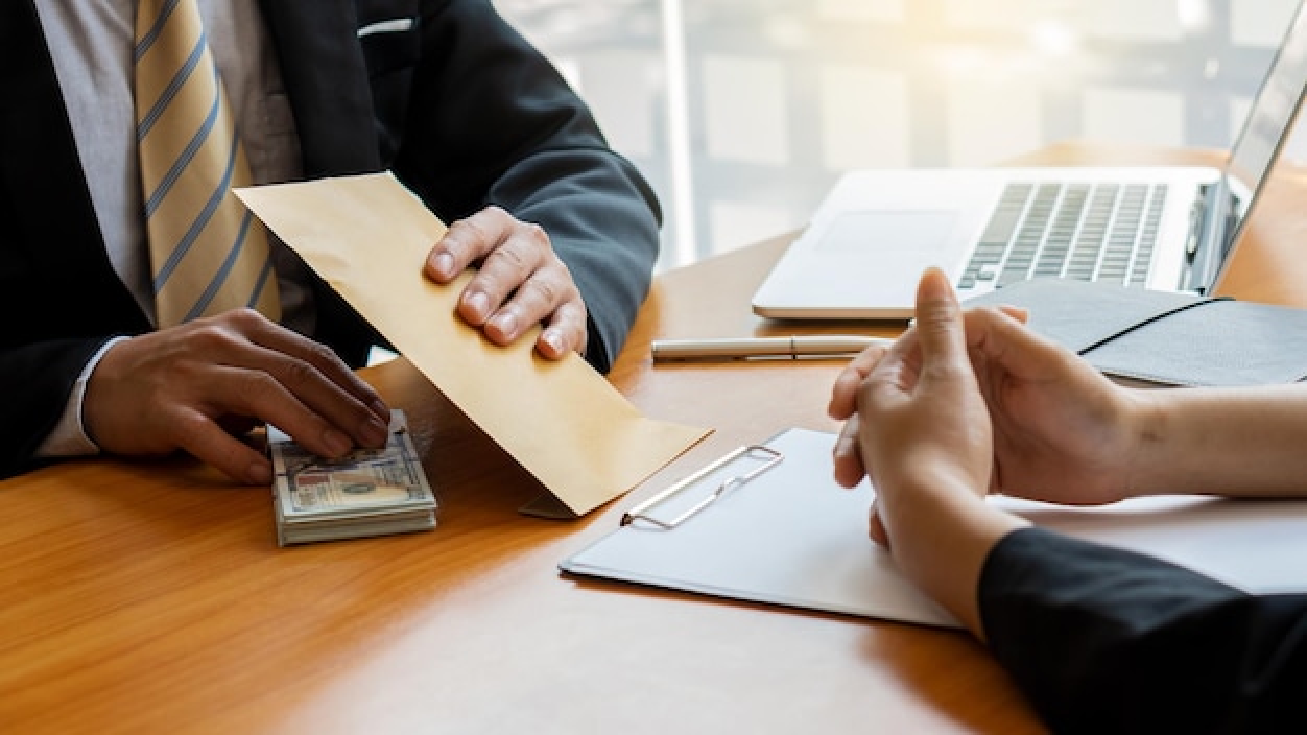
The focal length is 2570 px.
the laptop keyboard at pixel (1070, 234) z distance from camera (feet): 4.9
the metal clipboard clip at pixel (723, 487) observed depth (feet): 3.7
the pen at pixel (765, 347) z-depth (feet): 4.4
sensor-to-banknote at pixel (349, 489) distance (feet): 3.8
